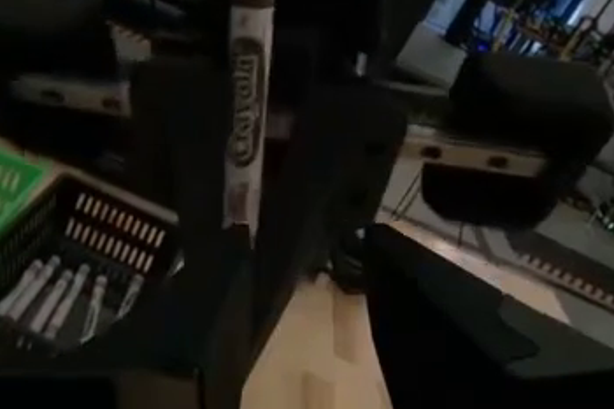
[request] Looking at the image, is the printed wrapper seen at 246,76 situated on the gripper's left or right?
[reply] left
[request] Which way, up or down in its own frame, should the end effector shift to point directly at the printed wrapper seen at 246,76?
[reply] up
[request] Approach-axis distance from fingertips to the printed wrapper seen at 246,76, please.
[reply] 0.020 metres
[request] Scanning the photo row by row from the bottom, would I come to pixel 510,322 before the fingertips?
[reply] yes
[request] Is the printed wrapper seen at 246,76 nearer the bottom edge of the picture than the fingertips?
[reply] no
